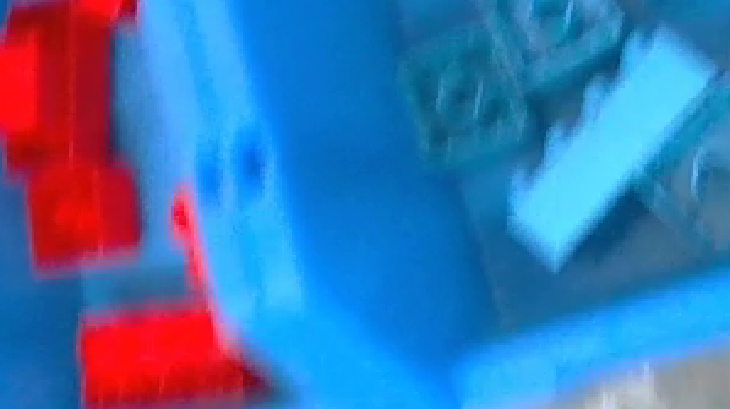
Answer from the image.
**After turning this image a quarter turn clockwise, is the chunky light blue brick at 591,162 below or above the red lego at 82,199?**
Below.

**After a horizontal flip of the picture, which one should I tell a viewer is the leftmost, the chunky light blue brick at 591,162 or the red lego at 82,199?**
The chunky light blue brick.

